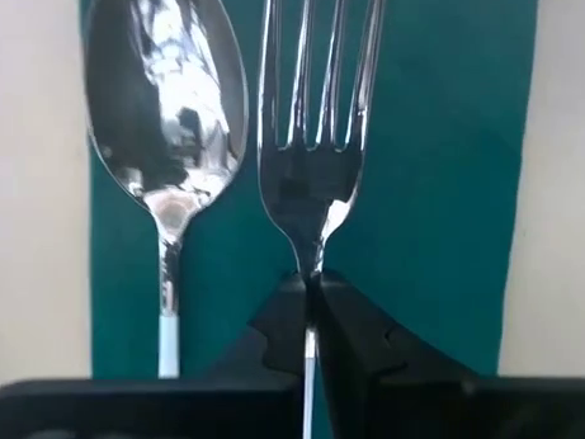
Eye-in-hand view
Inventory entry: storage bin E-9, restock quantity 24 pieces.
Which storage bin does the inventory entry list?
Bin E-9

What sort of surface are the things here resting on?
They are on a dark green sheet laid over a pale surface.

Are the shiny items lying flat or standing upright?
Flat

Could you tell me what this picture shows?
A shiny spoon and a fork lie side by side on a dark green sheet, with black gripper parts at the bottom of the view.

What's the z-distance of the fork at column 310, row 180 from the camera? Answer in cm. A rough figure will do. Reply in plain English.
About 11 centimetres from the camera.

